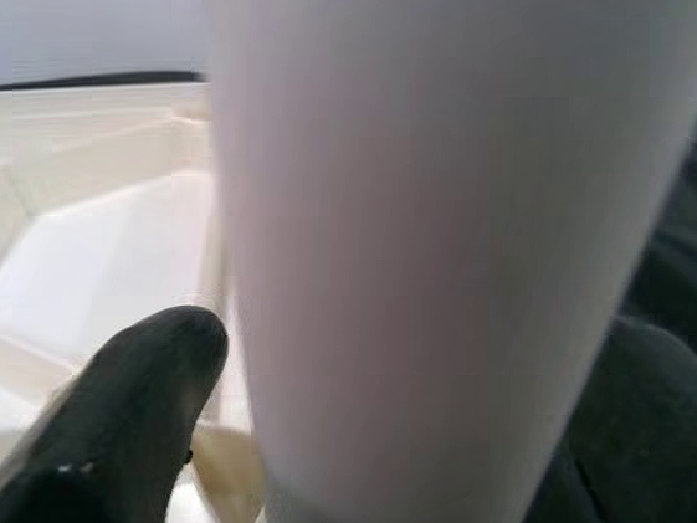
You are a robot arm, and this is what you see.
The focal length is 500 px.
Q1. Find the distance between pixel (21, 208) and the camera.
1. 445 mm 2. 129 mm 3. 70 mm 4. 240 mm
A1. 4

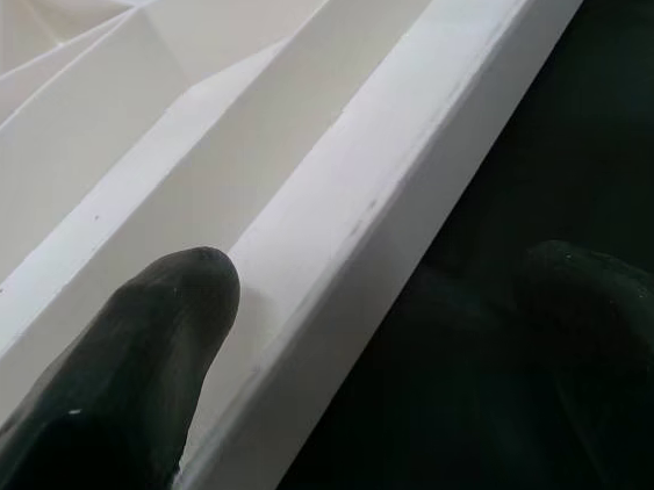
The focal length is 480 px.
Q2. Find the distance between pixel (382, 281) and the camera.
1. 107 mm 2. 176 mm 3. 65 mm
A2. 1

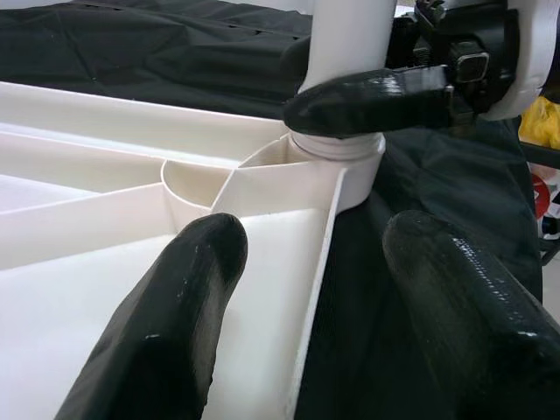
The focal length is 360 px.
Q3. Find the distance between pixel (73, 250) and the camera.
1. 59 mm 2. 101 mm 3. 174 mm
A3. 3

